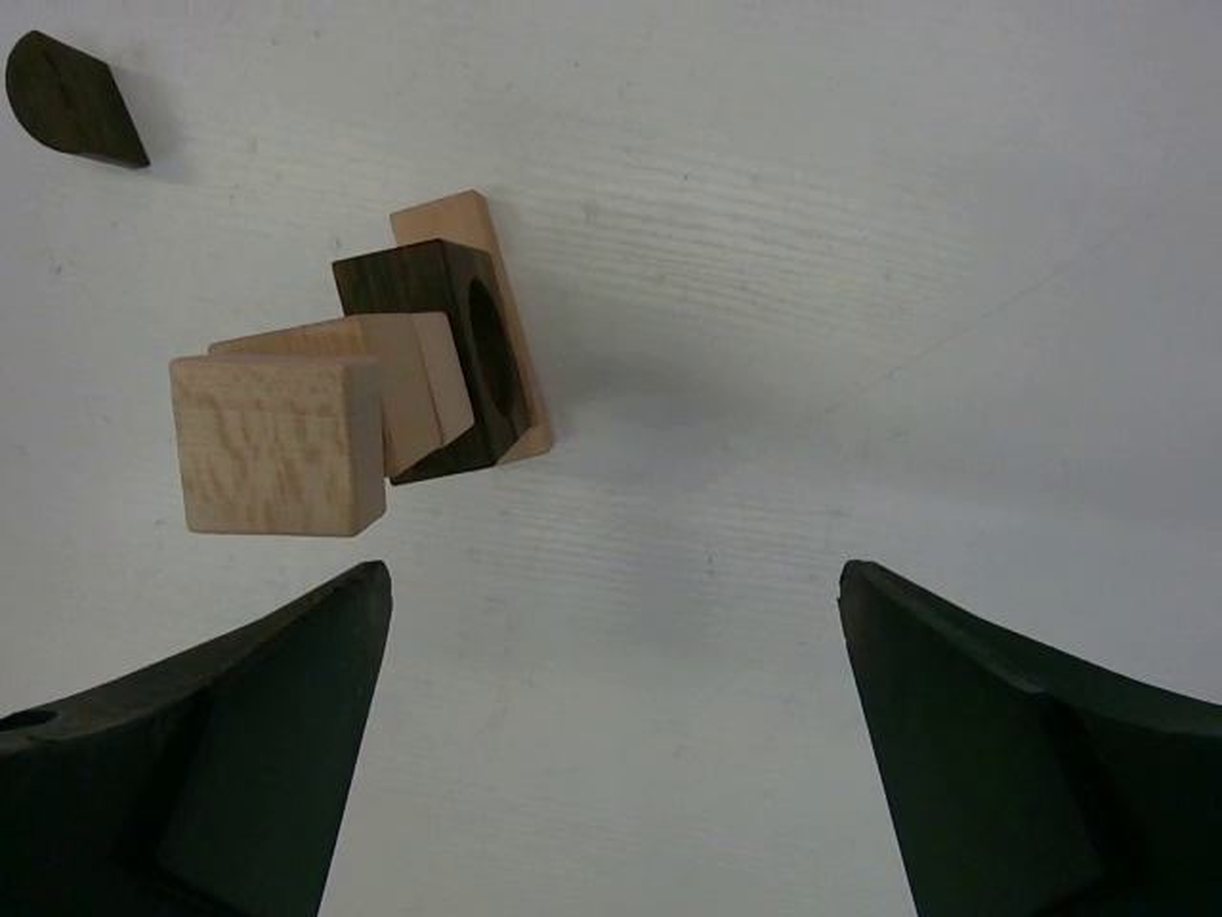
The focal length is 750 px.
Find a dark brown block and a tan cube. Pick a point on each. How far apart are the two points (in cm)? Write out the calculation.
Dark brown block: at (65, 96), depth ~ 22.3 cm
Tan cube: at (277, 430), depth ~ 12.0 cm
Gap in the image plane ~ 15.4 cm
Depth gap = 22.3 - 12.0 = 10.3 cm
Total distance = sqrt(gap in the image plane**2 + depth gap**2) = sqrt(15.4**2 + 10.3**2) = 18.5 cm
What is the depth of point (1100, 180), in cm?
24.3
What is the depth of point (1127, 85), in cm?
23.7
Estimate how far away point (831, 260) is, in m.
0.252
